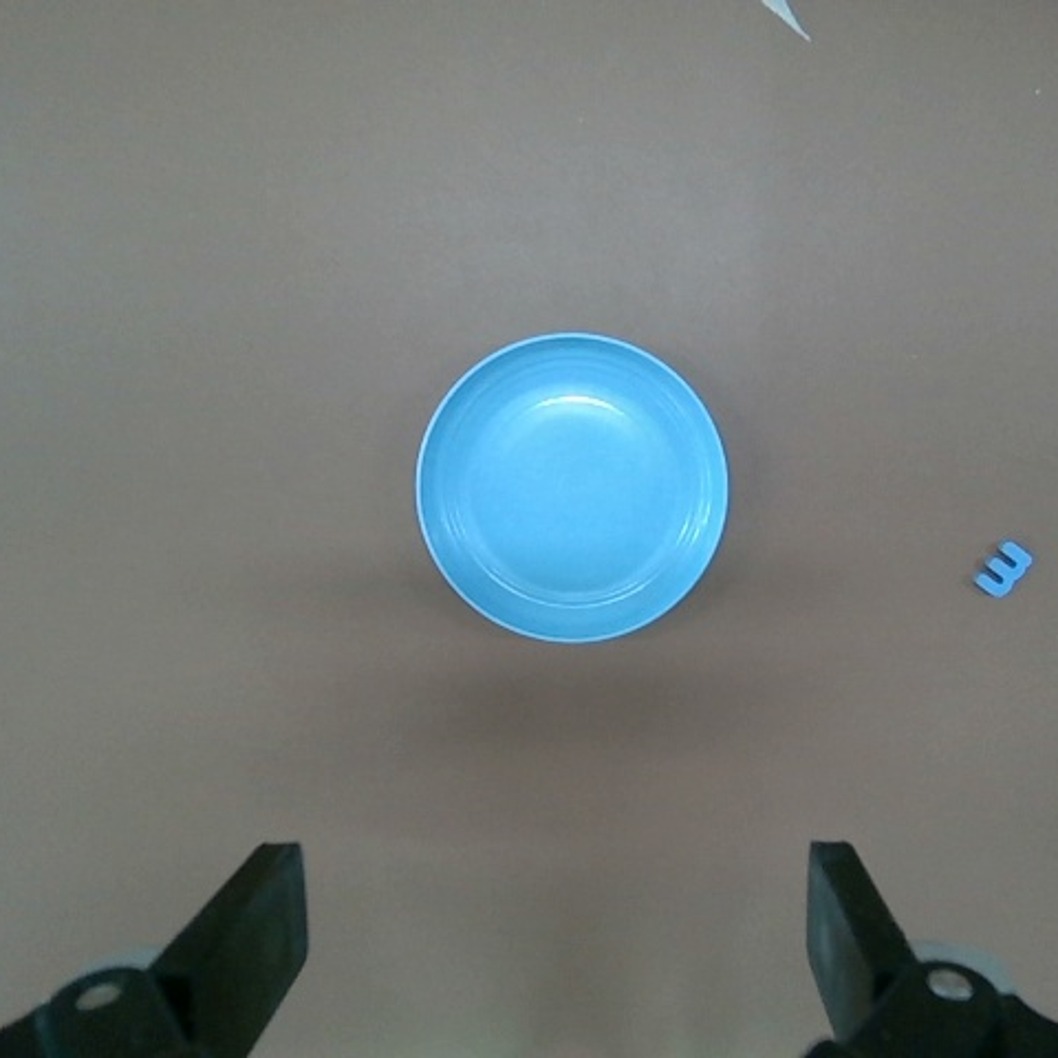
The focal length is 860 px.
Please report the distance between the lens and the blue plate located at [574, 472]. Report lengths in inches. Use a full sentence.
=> The blue plate located at [574, 472] lies at roughly 22.0 in from the camera.
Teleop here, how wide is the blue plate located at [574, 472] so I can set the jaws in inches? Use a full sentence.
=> Edge to edge, the blue plate located at [574, 472] spans 7.7 in.
